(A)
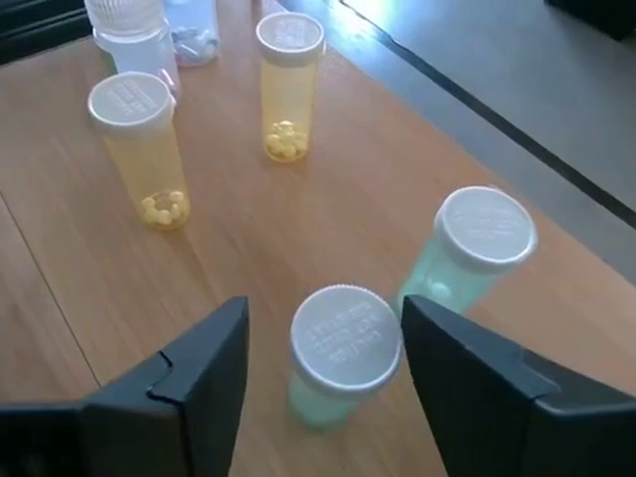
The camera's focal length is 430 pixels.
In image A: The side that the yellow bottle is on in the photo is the left.
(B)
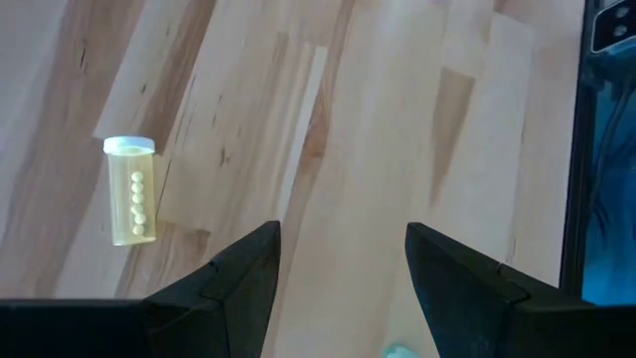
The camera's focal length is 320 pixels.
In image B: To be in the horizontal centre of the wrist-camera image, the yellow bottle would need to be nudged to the right.
